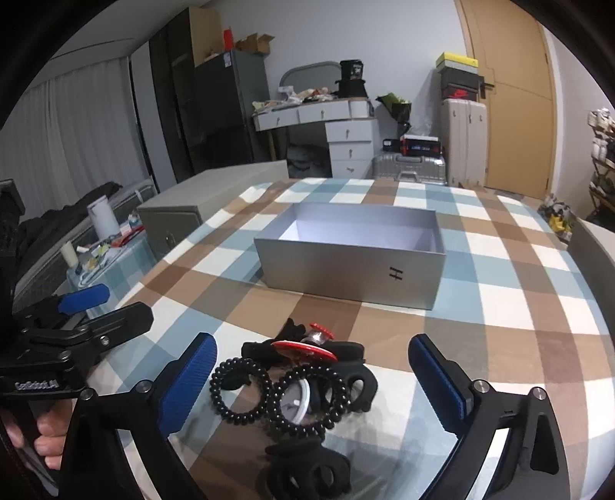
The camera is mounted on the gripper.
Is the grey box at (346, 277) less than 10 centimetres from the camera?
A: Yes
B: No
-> B
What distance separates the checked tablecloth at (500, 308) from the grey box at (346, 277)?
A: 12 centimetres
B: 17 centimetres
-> B
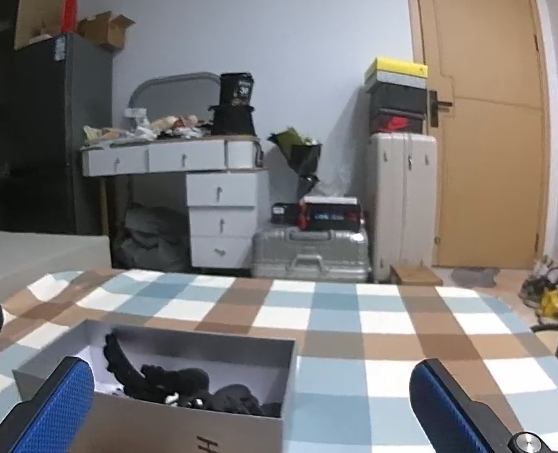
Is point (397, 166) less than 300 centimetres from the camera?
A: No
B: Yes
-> B
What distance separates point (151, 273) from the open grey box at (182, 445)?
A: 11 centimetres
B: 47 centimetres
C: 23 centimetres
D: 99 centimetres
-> B
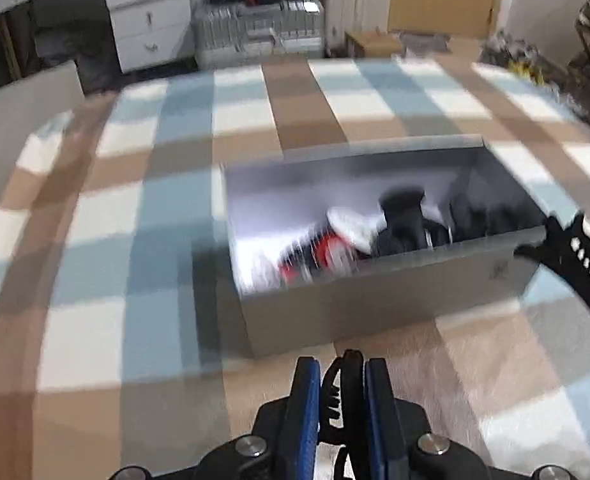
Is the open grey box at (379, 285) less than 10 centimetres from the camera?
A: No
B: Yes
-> A
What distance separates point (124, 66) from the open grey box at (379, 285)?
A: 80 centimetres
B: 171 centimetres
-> B
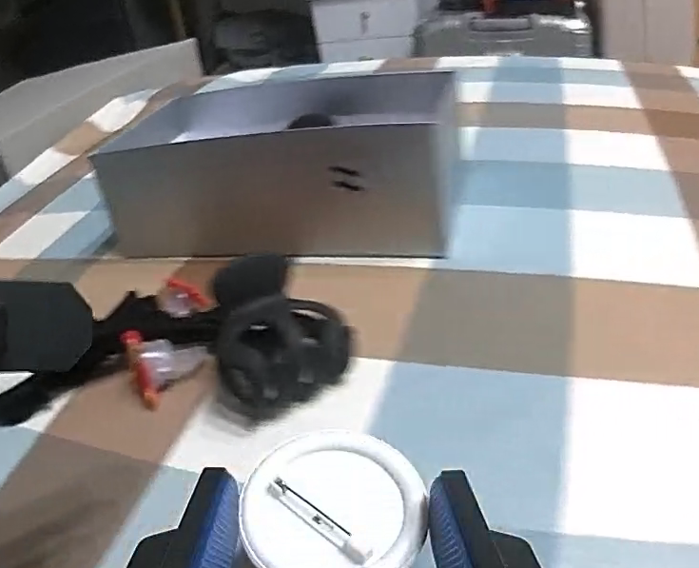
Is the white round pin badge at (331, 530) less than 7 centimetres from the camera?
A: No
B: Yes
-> A
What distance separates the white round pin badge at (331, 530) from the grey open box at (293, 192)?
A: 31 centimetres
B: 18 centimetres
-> B
